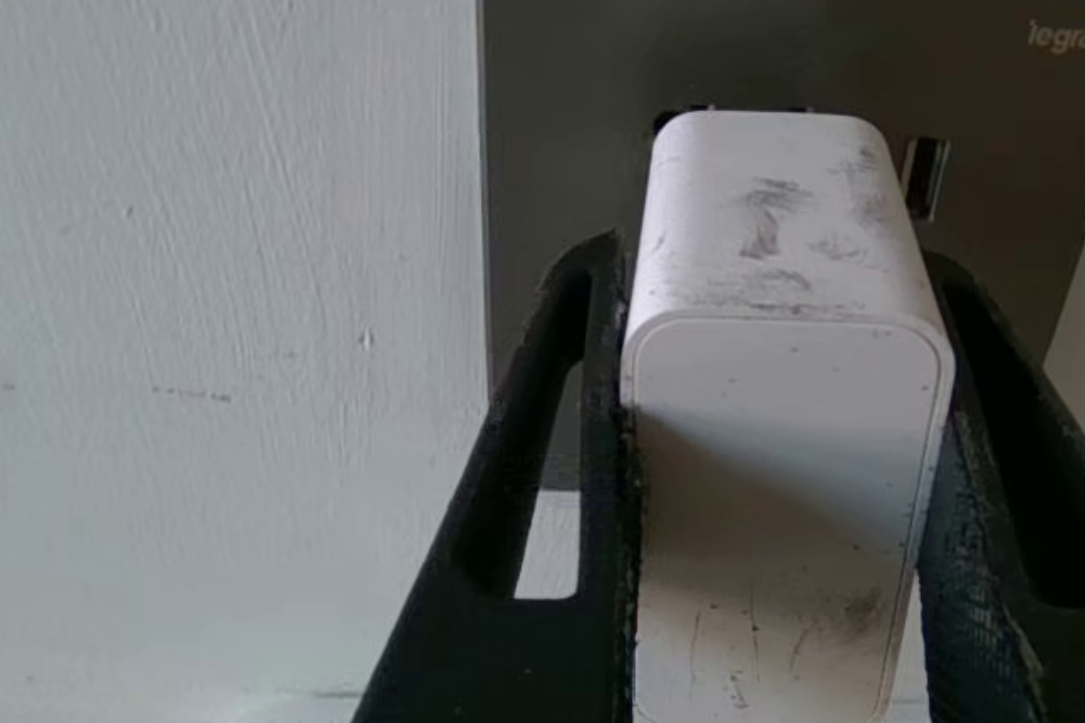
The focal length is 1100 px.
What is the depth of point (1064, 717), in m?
0.070
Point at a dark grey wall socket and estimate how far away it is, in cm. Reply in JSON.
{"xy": [634, 57], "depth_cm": 14.3}
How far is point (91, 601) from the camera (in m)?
0.210
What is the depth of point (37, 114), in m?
0.157
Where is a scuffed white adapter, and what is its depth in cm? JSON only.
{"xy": [787, 374], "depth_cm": 9.7}
